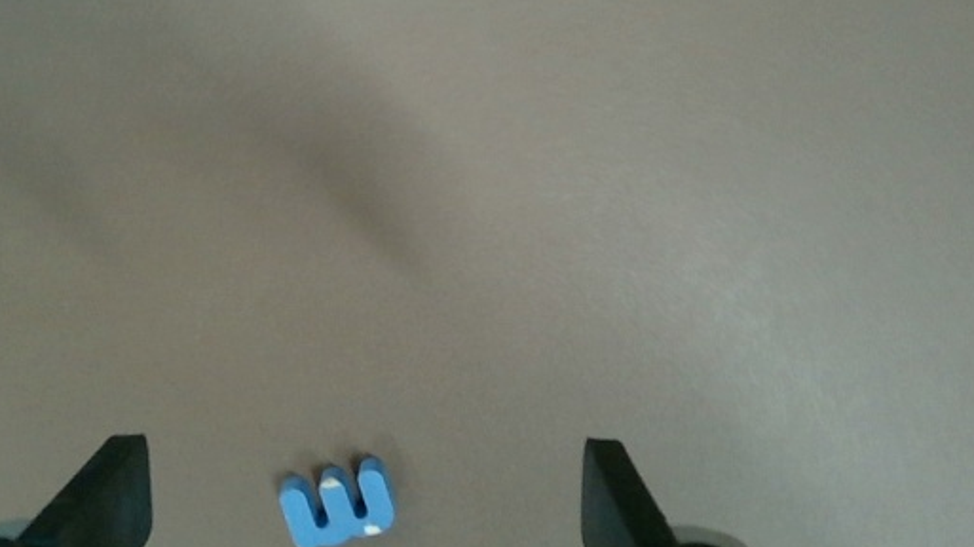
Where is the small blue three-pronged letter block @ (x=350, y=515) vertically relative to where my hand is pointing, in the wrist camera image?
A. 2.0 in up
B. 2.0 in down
B

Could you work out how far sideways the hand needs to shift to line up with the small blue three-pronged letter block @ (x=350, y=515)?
0.4 in left

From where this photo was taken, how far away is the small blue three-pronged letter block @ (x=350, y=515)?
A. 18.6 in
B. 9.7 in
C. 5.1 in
B

